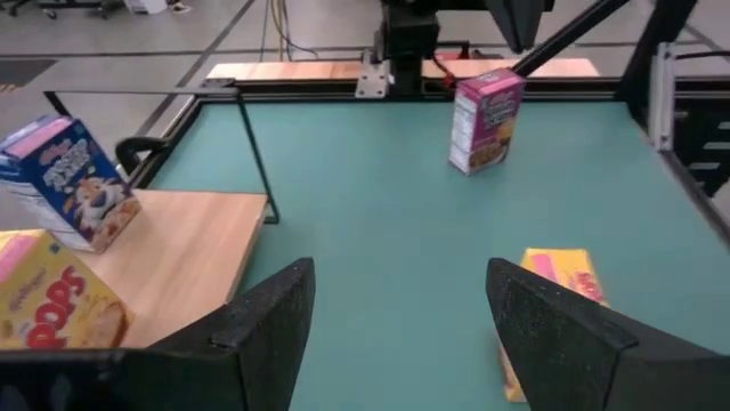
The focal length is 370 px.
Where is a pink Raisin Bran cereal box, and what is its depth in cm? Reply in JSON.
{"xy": [487, 98], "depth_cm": 42.9}
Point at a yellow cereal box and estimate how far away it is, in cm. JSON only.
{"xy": [62, 309], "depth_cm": 25.8}
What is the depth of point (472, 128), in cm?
45.3
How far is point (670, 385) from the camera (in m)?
0.05
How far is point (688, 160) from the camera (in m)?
0.65
